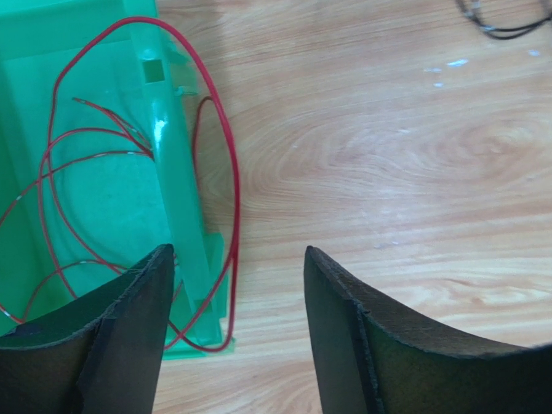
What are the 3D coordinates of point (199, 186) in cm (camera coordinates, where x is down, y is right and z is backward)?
(-1.1, -4.4, -22.1)

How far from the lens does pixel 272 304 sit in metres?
0.242

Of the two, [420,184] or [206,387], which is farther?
[206,387]

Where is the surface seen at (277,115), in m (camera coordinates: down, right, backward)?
(-0.049, 0.000, -0.214)

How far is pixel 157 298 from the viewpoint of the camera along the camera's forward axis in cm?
11.4

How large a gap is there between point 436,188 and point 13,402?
220 mm

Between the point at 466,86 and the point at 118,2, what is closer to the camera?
the point at 118,2

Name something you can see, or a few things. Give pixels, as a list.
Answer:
- red cable (111, 154)

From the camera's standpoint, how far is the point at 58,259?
225mm

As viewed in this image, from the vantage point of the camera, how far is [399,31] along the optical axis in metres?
0.207

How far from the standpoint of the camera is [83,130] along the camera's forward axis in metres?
0.207

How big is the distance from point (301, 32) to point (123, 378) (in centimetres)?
18.0

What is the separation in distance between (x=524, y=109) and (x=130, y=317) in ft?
0.731

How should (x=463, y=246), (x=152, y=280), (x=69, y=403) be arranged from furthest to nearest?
(x=463, y=246)
(x=152, y=280)
(x=69, y=403)

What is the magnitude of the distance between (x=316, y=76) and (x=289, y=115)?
0.024 m

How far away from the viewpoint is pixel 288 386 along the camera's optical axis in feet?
0.843

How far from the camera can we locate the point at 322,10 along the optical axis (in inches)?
7.96

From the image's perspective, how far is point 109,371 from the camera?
2.91 inches
